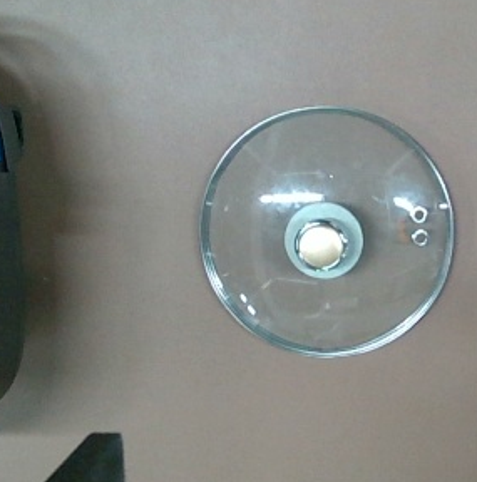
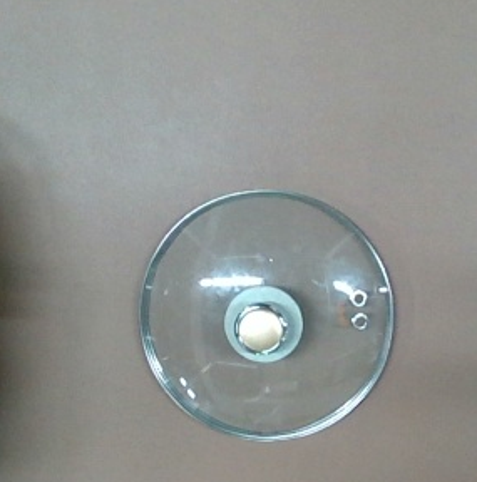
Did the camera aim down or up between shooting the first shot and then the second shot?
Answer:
up
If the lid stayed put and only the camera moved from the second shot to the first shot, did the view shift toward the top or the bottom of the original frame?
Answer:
the bottom
